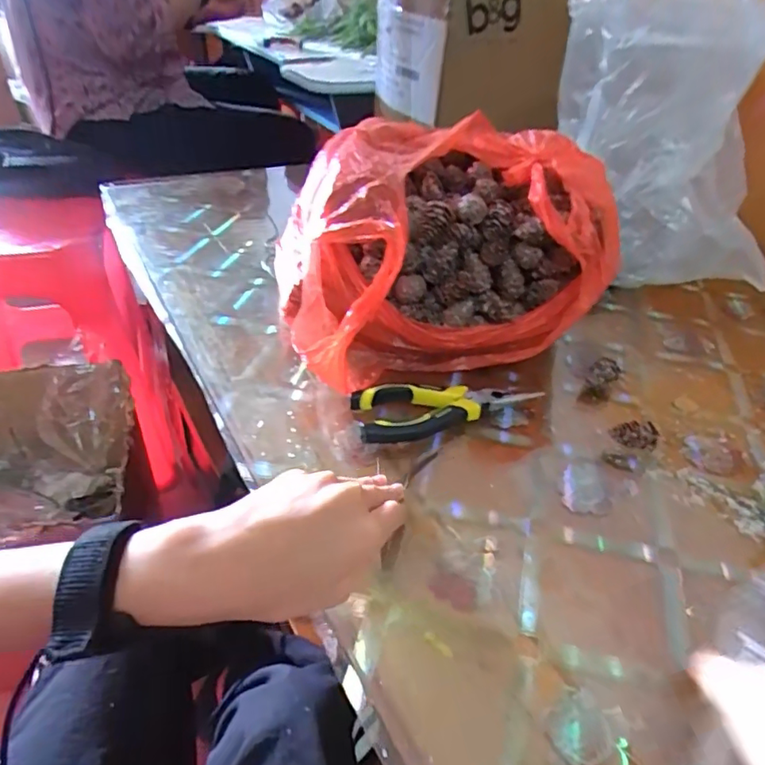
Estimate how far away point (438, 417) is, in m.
0.43
